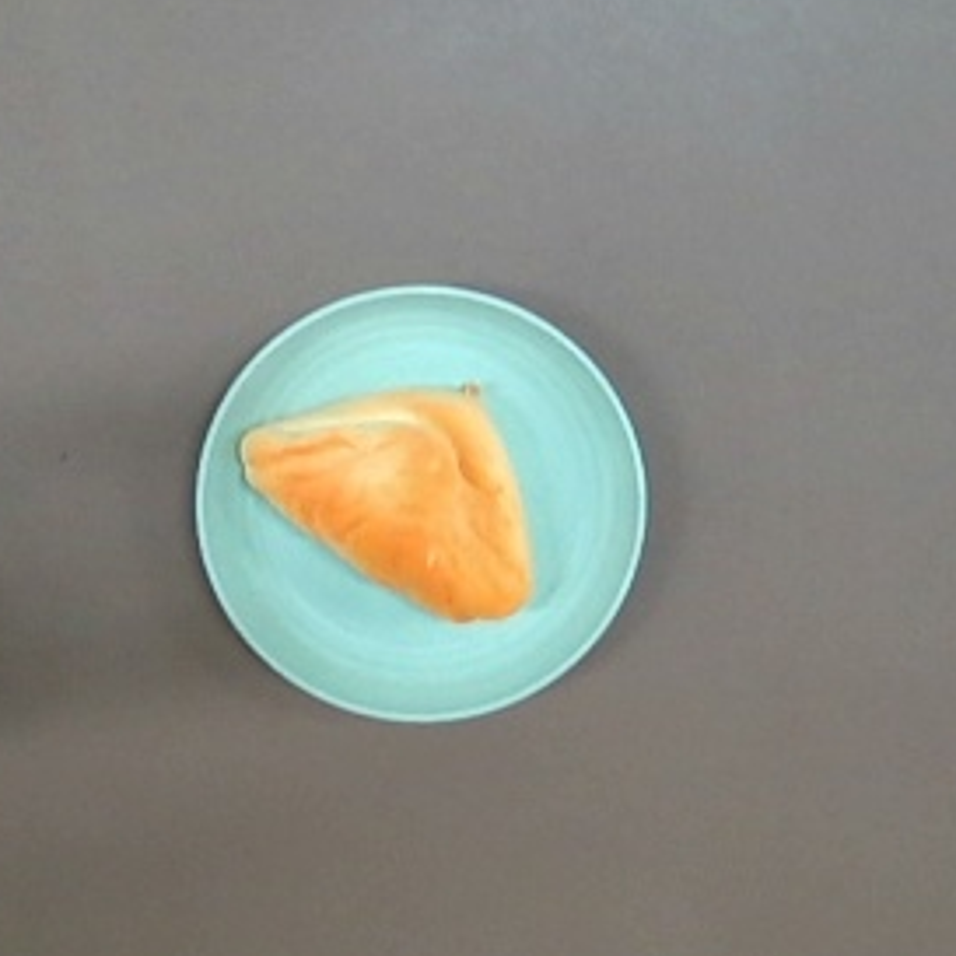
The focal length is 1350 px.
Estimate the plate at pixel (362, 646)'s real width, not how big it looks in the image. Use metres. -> My estimate is 0.203 m.
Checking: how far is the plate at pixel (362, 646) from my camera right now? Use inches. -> Estimated at 24.9 in.
